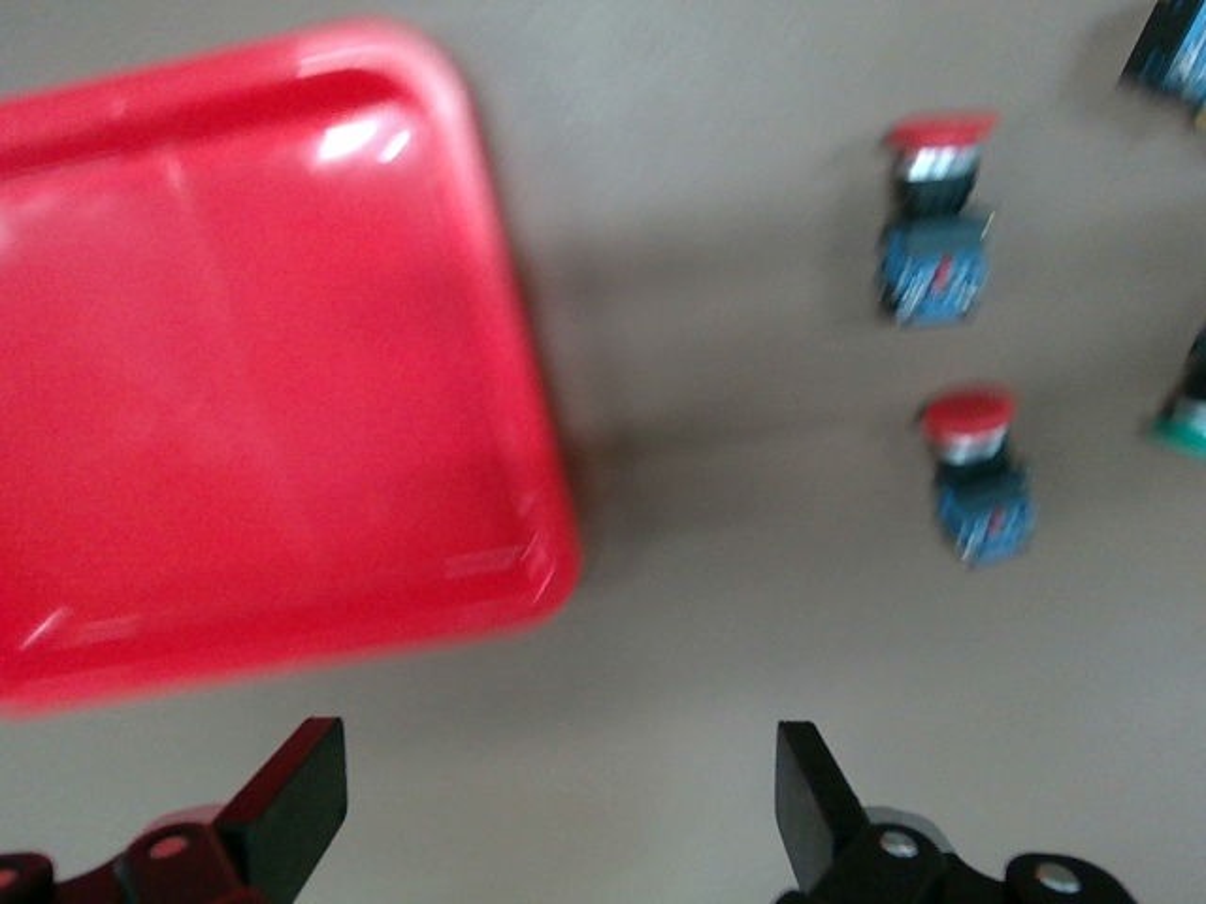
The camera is 33.1cm above the work surface.
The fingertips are 20.2cm off the work surface.
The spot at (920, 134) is 1.6cm above the work surface.
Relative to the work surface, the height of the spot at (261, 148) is 0.0cm.
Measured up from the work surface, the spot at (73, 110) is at 2.5cm.
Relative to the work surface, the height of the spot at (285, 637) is 2.1cm.
